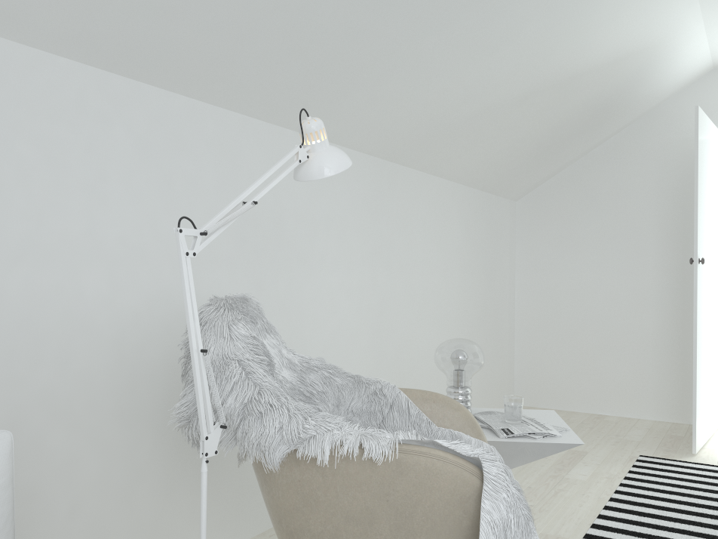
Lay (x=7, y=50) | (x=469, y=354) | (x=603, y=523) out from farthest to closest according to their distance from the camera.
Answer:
(x=603, y=523) > (x=469, y=354) > (x=7, y=50)

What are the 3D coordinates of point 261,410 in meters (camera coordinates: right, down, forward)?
(-0.21, 0.30, 1.43)

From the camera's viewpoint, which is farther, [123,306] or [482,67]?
[482,67]

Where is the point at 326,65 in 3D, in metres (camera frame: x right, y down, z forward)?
(-0.12, -0.76, 2.50)

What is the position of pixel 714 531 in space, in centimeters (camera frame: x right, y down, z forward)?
(144, 106, 269)

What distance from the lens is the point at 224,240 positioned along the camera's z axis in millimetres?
2455

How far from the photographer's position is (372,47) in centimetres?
254

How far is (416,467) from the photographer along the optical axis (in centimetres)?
134

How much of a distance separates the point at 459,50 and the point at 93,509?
2.21 m

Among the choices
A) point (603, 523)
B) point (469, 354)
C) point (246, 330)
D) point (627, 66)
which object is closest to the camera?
point (246, 330)

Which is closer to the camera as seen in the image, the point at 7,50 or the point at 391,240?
the point at 7,50

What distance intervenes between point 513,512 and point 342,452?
0.37m

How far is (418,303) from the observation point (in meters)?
3.83

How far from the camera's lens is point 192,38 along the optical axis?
2.06 m

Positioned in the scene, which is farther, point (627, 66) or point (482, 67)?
point (627, 66)

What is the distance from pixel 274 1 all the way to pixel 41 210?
3.05 ft

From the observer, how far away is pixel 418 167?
3.79 metres

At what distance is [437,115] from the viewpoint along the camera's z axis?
330cm

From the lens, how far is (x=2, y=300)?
5.73ft

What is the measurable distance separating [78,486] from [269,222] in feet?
3.90

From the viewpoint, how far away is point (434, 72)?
2.91 m

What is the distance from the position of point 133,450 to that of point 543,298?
3.80 metres

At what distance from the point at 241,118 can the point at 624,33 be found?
213 cm
